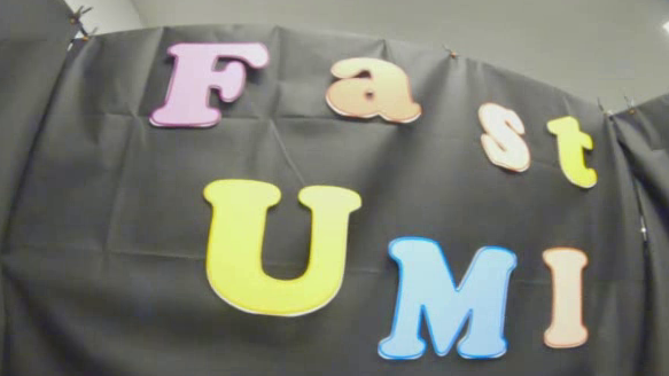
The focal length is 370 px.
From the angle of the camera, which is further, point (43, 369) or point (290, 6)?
point (290, 6)

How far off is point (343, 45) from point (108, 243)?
90.6 centimetres

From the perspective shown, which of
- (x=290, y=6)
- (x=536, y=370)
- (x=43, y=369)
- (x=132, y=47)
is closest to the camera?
(x=43, y=369)

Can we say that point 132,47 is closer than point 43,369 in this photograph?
No

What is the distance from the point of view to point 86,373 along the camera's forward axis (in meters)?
0.56

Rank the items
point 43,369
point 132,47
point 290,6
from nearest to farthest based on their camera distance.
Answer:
point 43,369 → point 132,47 → point 290,6

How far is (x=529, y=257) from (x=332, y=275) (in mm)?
563

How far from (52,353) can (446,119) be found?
1215 millimetres

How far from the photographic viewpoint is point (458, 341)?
782 mm

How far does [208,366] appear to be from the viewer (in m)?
0.63

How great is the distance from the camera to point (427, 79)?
3.422 feet

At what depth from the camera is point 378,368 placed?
2.370 feet

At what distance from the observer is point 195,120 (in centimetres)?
87.1

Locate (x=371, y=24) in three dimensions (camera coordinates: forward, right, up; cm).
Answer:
(234.1, 31.8, 131.1)

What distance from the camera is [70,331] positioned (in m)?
0.58

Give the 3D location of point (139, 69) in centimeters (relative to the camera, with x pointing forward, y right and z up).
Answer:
(88.1, -50.2, 41.2)

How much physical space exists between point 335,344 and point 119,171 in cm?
67.4

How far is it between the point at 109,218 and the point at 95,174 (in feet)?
0.45

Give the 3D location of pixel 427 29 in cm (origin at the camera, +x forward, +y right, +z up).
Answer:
(227.7, 68.9, 127.3)

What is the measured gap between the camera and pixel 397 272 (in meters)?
0.81

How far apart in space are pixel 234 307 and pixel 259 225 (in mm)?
210

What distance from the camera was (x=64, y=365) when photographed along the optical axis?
22.04 inches

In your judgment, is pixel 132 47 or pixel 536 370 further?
pixel 132 47
